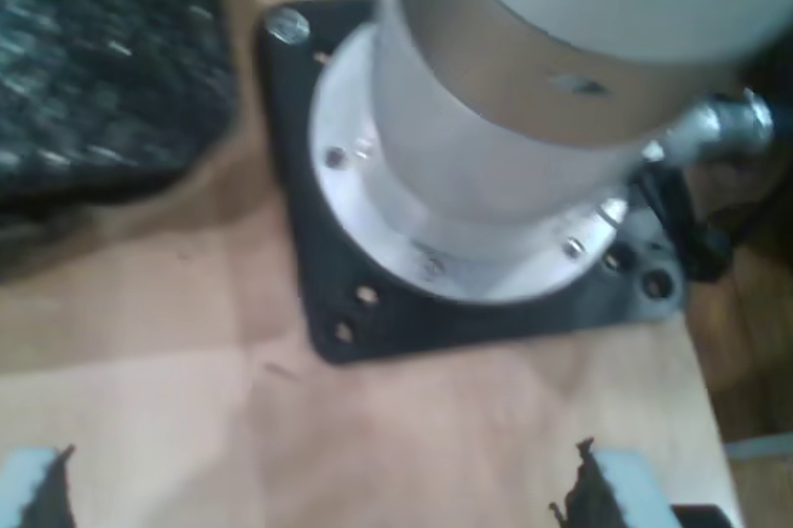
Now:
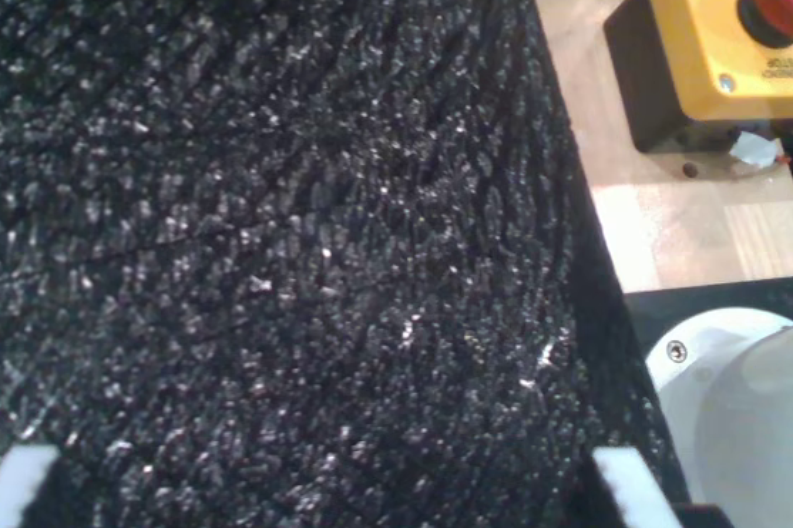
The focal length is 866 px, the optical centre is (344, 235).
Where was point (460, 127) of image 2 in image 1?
out of view
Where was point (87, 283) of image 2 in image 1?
out of view
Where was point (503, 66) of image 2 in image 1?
out of view
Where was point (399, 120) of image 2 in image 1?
out of view
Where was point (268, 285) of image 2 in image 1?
out of view
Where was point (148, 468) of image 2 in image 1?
out of view
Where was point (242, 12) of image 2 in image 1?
out of view
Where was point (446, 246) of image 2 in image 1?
out of view
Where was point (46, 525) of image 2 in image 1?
on the gripper
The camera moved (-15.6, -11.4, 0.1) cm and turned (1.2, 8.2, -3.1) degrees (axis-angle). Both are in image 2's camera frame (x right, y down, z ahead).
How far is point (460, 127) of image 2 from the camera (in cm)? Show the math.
In image 1: out of view, so can't triangulate
Depth ≈ 26.2 cm
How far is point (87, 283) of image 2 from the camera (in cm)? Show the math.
In image 1: out of view, so can't triangulate
Depth ≈ 21.5 cm
